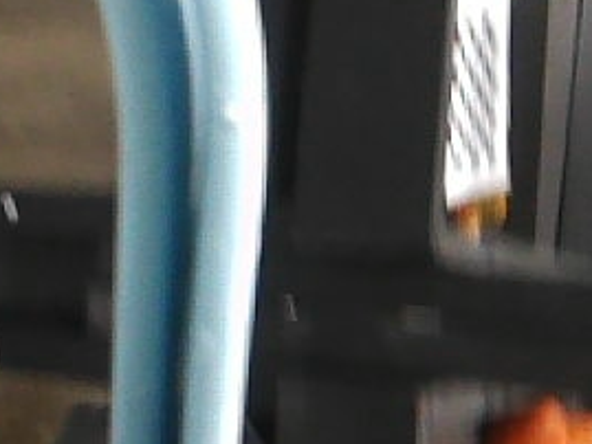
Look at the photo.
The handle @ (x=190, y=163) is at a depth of 3.2 inches.
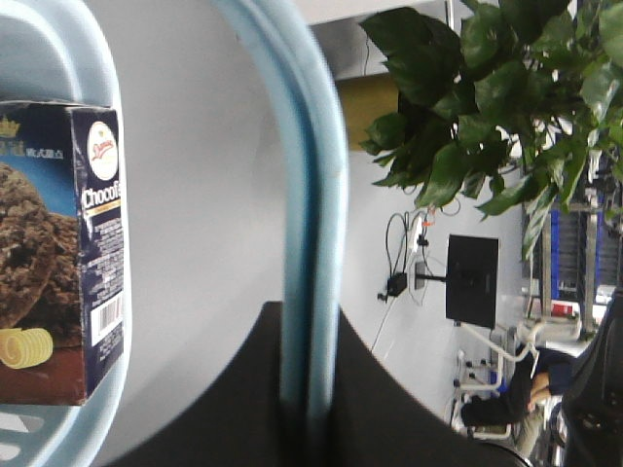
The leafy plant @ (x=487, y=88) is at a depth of 48.5 inches.
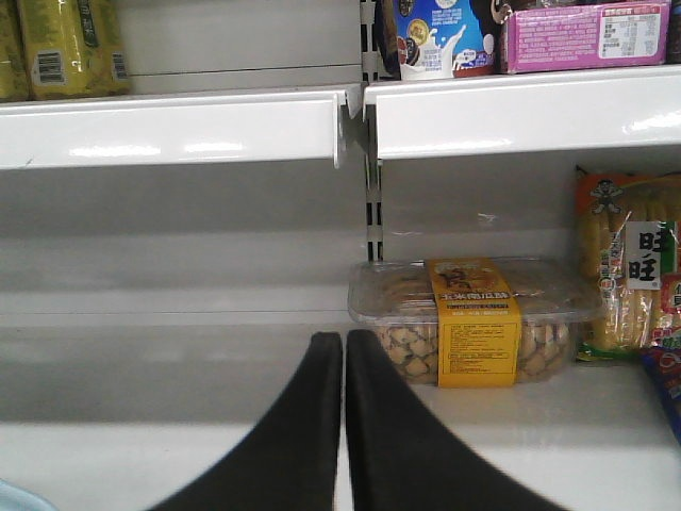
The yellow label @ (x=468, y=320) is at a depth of 18.9 inches.
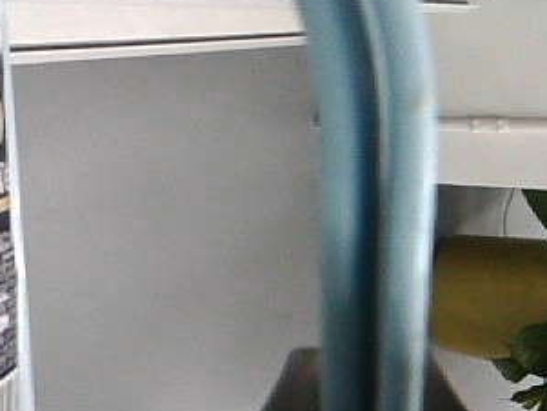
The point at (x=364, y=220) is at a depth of 3.3 inches.
